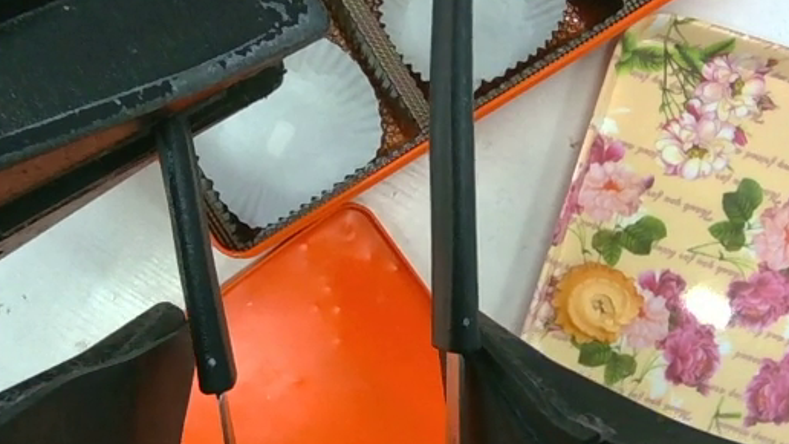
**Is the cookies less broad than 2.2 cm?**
No.

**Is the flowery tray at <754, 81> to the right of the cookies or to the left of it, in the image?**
right

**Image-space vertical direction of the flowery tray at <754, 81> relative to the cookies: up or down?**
up

